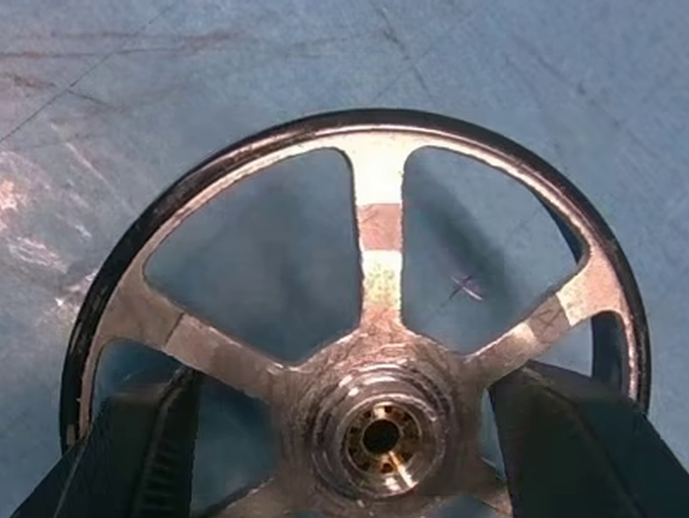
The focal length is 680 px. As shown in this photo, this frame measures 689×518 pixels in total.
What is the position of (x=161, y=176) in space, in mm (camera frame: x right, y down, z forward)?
(-32, -14, 118)

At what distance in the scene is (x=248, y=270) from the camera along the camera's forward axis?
12.1cm

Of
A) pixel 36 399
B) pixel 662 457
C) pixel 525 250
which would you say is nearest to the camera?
pixel 662 457

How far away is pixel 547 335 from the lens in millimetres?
98

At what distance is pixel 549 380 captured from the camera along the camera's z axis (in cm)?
8.5

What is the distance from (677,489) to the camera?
0.070 meters

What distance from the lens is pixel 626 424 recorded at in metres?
0.078

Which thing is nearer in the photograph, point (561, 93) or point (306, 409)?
point (306, 409)

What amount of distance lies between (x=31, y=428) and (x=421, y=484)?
0.064 metres

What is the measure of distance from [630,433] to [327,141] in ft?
0.166

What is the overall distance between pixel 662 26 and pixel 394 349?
111 mm

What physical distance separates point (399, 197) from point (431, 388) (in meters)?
0.026

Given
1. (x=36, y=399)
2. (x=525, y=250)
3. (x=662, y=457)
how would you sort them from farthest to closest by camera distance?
(x=525, y=250), (x=36, y=399), (x=662, y=457)

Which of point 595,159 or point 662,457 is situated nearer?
point 662,457

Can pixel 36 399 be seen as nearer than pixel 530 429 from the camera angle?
No

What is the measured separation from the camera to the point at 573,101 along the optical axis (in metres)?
0.149

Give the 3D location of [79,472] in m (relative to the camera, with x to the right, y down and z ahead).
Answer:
(-0.028, 0.023, 0.068)

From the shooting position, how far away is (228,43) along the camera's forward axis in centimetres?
12.6

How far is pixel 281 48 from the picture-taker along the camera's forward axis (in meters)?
0.130

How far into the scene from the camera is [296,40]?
0.430 feet

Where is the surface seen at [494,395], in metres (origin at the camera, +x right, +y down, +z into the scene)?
(0.020, 0.019, 0.094)
